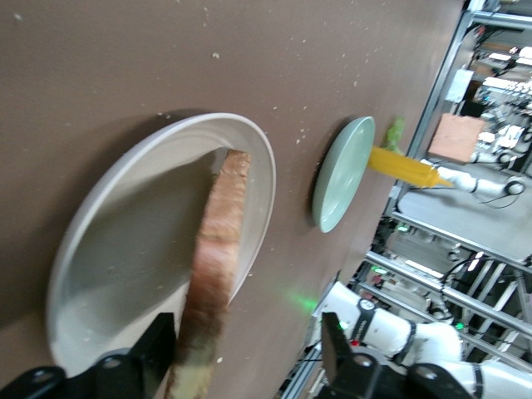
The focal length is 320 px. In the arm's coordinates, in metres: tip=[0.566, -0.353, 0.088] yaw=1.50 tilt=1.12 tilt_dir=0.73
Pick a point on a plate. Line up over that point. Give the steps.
Plate: at (125, 242)
Where the gripper would land: (133, 249)
Error right in the image ≈ -0.002 m
Error up in the image ≈ 0.009 m
Image right, in the arm's axes = (cos(yaw), sin(yaw)) = (cos(1.50), sin(1.50)) = (0.071, 0.997)
Image up, in the arm's axes = (-sin(yaw), cos(yaw)) = (-0.997, 0.071)
Move = error right × image right + error up × image up = -0.002 × (0.071, 0.997) + 0.009 × (-0.997, 0.071) = (-0.009, -0.001) m
Target = tip + move = (0.566, -0.353) + (-0.009, -0.001) = (0.557, -0.354) m
Distance to move = √((-0.009)² + (-0.001)²) = 0.009 m
Already lined up (within 0.02 m)? 0.009 < 0.02, so yes
